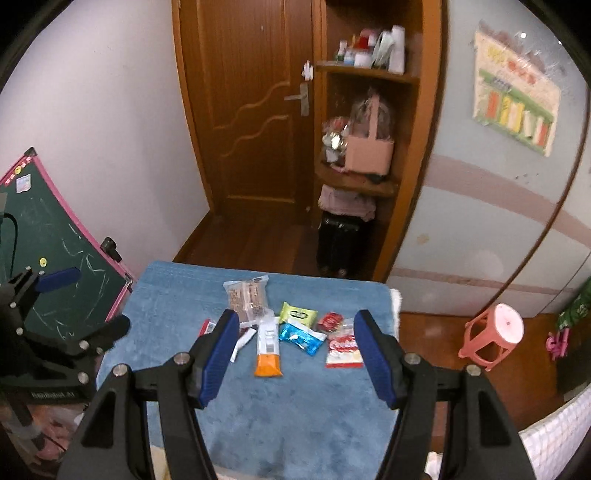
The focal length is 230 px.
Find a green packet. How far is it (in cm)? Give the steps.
Location: (302, 315)
Endpoints: (281, 312), (314, 321)
Size in pixels = sqrt((314 - 281)**2 + (321 - 312)**2) = 34 px
Physical size ~ 7.1 cm
Distance = focal length * physical size / size in pixels = 230 * 7.1 / 34 = 48.0 cm
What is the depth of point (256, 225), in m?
1.678
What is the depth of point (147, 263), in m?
1.128
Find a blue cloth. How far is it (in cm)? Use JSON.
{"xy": [317, 422], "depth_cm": 31.1}
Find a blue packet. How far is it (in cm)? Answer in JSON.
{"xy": [294, 332], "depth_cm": 41.7}
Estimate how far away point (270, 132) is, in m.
1.206
